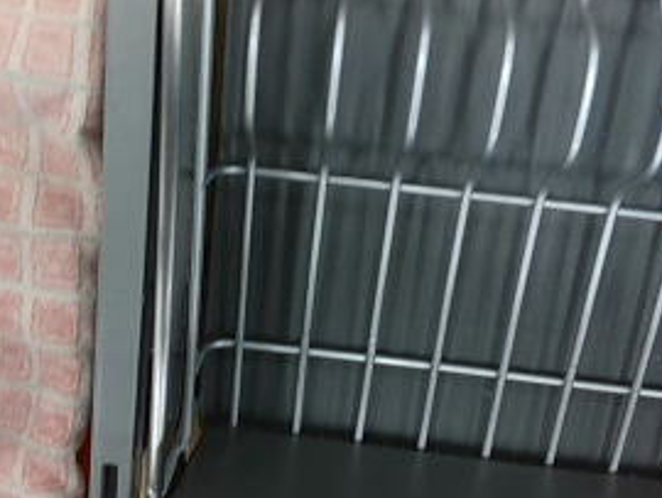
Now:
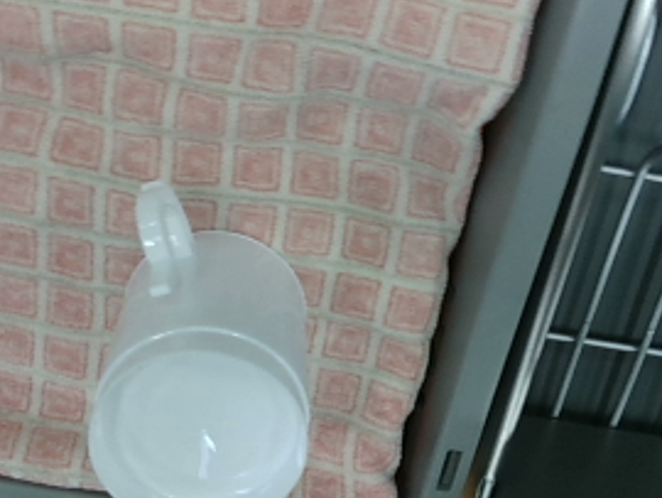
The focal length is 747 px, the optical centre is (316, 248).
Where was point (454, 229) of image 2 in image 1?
[94, 236]
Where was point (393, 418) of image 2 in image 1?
[57, 434]
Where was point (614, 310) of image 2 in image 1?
[340, 320]
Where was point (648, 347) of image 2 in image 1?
[375, 355]
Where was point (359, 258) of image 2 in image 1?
[0, 271]
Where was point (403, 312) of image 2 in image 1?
[48, 324]
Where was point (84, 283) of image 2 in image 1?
out of view
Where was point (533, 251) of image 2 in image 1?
[132, 251]
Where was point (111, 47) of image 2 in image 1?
out of view
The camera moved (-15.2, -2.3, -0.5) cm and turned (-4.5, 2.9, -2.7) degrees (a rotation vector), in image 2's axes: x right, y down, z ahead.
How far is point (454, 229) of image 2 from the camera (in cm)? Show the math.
In image 1: (94, 236)
Lens distortion: small
With the camera's turn undone = (94, 236) rotated by (4.5, -2.9, 2.7) degrees = (53, 165)
Shift in x = 53 - 454 = -401 px
Pixels from centre = 53 - 316 = -263 px
Depth = (focal length · move right - pixels from centre · move ahead) / shift = (747 · (-15.2) - (-263) · (-0.5)) / (-401) = (-11354.4 - 131.5) / (-401) = -11485.9 / (-401) = 28.6 cm
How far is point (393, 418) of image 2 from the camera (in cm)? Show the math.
In image 1: (57, 434)
Lens distortion: small
With the camera's turn undone = (57, 434) rotated by (4.5, -2.9, 2.7) degrees = (11, 362)
Shift in x = 11 - 393 = -382 px
Pixels from centre = 11 - 316 = -305 px
Depth = (focal length · move right - pixels from centre · move ahead) / shift = (747 · (-15.2) - (-305) · (-0.5)) / (-382) = (-11354.4 - 152.5) / (-382) = -11506.9 / (-382) = 30.1 cm
